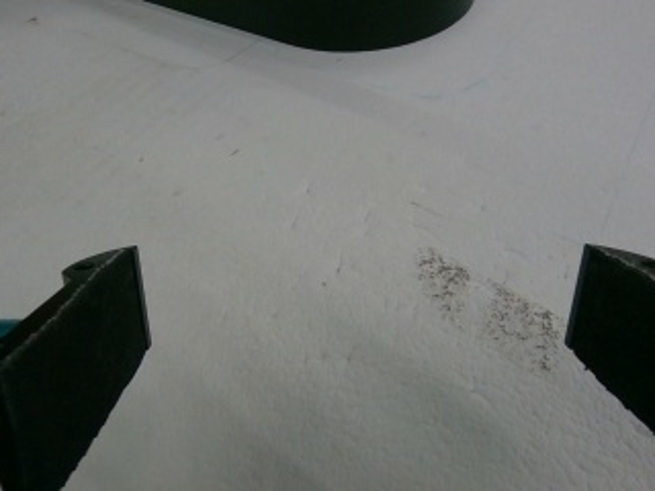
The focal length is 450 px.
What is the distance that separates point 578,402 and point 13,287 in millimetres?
195

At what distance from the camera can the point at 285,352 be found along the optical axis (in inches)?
5.58

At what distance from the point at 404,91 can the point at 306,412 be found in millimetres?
163

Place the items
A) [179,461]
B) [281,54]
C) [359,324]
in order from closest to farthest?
[179,461] → [359,324] → [281,54]

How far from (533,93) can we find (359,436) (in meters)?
0.181

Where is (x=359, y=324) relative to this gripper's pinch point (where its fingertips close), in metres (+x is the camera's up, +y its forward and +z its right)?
(-0.019, 0.034, 0.006)

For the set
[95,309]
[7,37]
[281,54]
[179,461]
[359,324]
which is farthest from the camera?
[7,37]

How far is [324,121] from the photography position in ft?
0.697

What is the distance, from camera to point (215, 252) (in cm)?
16.7

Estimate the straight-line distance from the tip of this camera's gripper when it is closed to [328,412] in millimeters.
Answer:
46

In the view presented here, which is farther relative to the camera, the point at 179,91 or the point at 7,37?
the point at 7,37

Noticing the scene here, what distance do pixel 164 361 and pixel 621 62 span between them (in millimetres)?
254

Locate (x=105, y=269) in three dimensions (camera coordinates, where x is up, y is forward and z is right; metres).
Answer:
(-0.004, 0.079, -0.040)

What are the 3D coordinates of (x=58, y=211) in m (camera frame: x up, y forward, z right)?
(0.015, 0.185, -0.115)

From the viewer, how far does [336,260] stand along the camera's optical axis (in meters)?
0.163

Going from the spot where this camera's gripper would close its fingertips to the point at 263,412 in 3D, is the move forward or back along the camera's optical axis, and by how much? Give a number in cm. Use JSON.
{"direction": "forward", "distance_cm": 1.8}

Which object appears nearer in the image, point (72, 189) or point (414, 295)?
point (414, 295)

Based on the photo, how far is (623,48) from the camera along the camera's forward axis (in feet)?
0.774

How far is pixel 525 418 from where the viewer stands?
0.127 metres

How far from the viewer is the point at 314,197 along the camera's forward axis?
0.183 metres

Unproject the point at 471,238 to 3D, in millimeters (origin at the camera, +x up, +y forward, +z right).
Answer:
(3, 166, 53)

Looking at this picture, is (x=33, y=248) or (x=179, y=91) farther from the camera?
(x=179, y=91)

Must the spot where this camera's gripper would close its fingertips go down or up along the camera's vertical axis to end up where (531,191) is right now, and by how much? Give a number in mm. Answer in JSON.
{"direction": "up", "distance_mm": 28}

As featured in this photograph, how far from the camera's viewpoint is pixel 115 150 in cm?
20.8

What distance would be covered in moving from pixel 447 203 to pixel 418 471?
0.099m

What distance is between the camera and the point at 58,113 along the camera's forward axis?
229 mm

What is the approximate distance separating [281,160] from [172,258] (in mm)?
65
